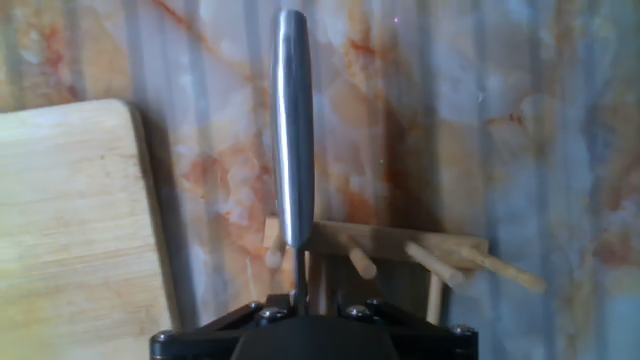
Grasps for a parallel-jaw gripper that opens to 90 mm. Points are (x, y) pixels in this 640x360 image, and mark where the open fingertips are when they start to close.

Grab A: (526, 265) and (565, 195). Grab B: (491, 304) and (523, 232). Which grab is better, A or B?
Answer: B

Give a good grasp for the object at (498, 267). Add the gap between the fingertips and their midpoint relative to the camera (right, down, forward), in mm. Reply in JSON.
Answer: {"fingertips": [[493, 287], [514, 247]], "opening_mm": 31, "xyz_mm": [124, 63, 311]}

